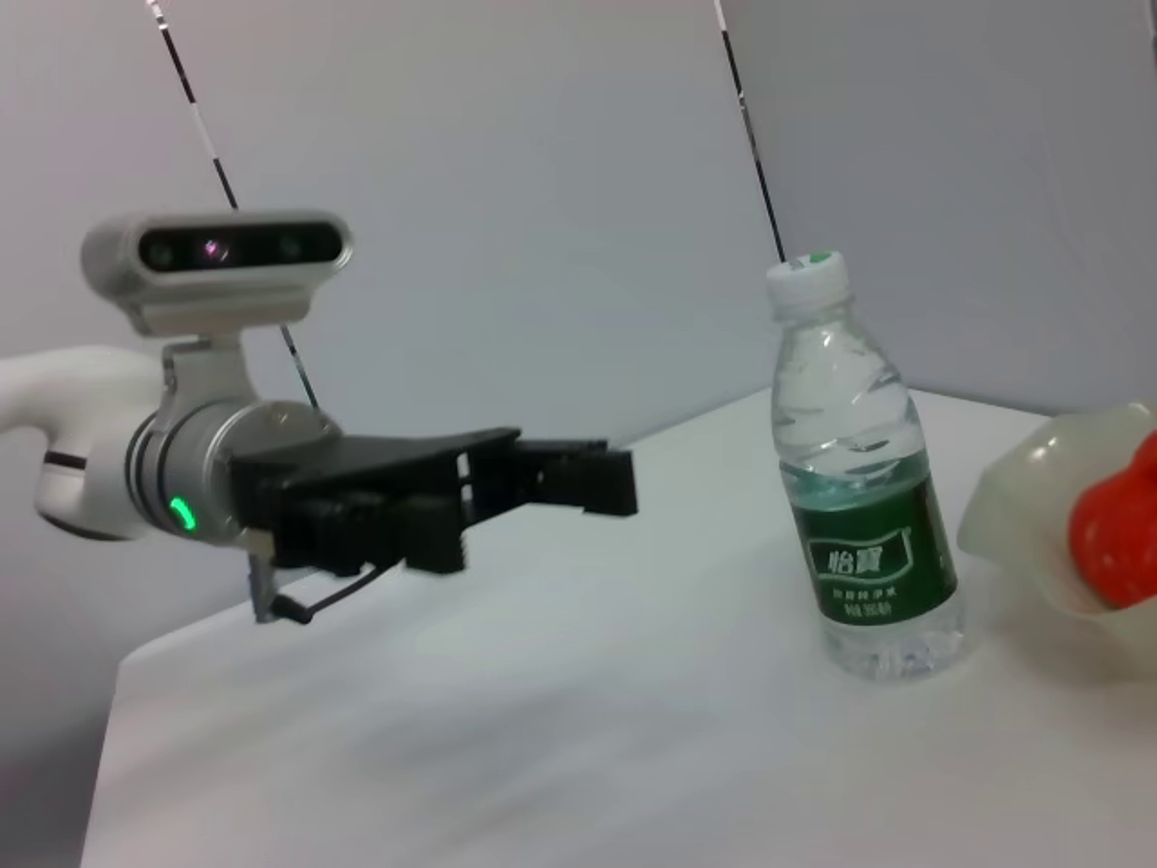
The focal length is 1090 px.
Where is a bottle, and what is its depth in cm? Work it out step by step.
Location: (845, 424)
Endpoints: (806, 257), (904, 678)
Size in pixels = √((904 − 806)² + (678 − 257)²) = 432 px
True size ≈ 18.0 cm
Depth = focal length × true size ÷ size in pixels = 1090 × 18.0 ÷ 432 = 45.4 cm
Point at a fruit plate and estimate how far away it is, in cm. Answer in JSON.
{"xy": [1015, 525], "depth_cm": 47.6}
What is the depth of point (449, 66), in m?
0.810
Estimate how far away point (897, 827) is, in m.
0.382
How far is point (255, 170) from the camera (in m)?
0.786
